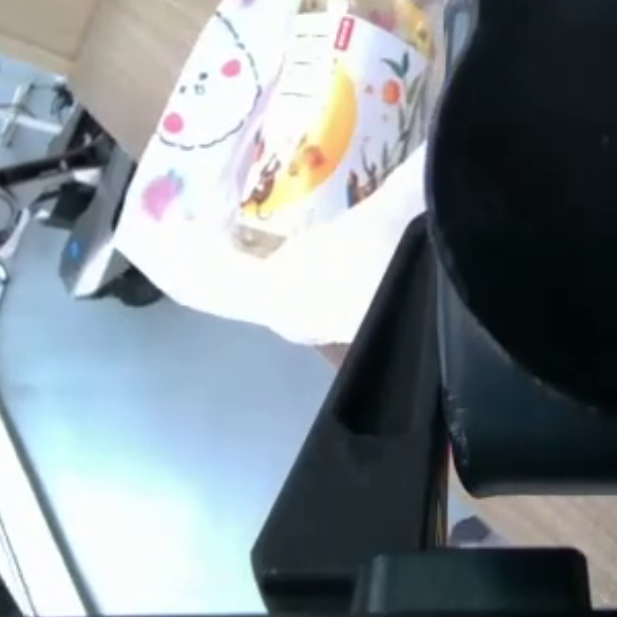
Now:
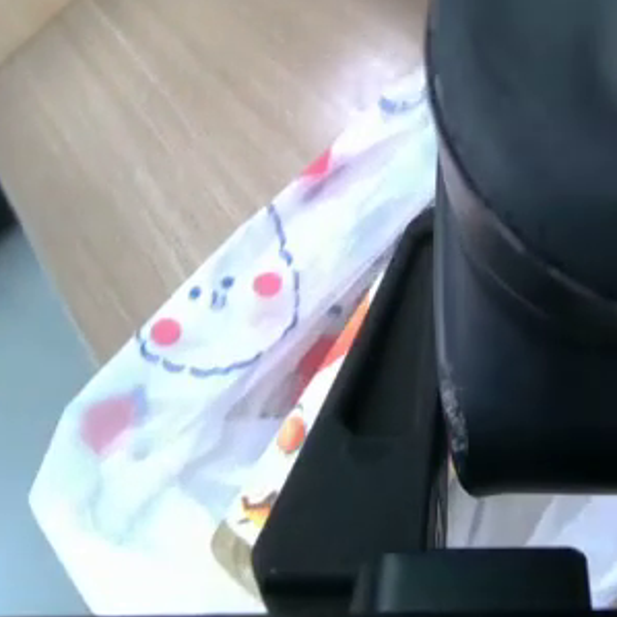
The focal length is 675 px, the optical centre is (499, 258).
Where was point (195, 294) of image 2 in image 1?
[184, 90]
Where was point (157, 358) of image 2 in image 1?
[173, 142]
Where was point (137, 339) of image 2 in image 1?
[157, 135]
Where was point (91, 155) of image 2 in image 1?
[145, 74]
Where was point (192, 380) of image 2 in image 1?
[203, 152]
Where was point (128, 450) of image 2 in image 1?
[176, 212]
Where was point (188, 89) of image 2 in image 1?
out of view
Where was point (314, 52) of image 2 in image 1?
out of view
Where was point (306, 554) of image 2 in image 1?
on the gripper
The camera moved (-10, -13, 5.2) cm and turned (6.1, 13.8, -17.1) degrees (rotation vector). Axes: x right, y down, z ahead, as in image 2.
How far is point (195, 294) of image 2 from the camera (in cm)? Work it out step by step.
In image 1: (184, 90)
Lens distortion: small
Corrected for the turn = (184, 90) rotated by (-6.1, -13.8, 17.1) degrees = (38, 25)
Parallax in y = 25 - 294 = -269 px
Pixels from centre = 25 - 258 = -233 px
Depth = (focal length * move down - pixels from centre * move ahead) / parallax = (675 * (-13) - (-233) * 5.2) / (-269) = (-8775 - (-1211.6)) / (-269) = -7563.4 / (-269) = 28.1 cm
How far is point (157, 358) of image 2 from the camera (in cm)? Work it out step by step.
In image 1: (173, 142)
Lens distortion: small
Corrected for the turn = (173, 142) rotated by (-6.1, -13.8, 17.1) degrees = (2, 74)
Parallax in y = 74 - 358 = -284 px
Pixels from centre = 74 - 258 = -184 px
Depth = (focal length * move down - pixels from centre * move ahead) / parallax = (675 * (-13) - (-184) * 5.2) / (-284) = (-8775 - (-956.8)) / (-284) = -7818.2 / (-284) = 27.5 cm
